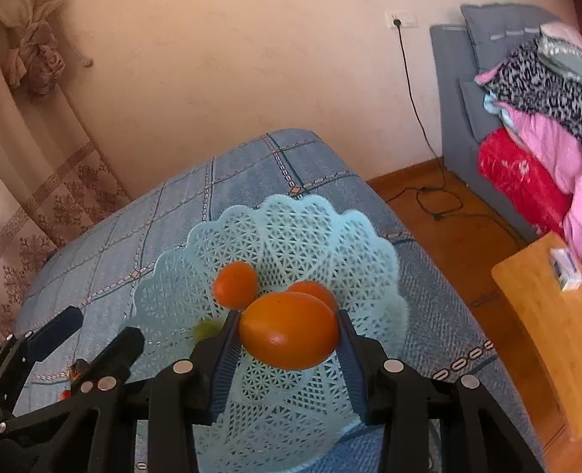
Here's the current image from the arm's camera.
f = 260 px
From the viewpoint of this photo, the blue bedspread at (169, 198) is 45.4 centimetres away.
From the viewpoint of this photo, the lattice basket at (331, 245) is 20.3 centimetres away.
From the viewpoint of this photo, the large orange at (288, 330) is 9.6 centimetres away.
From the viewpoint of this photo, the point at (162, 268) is 21.8 centimetres away.
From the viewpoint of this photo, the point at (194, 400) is 6.1 centimetres away.
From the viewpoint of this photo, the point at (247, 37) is 83.0 centimetres away.
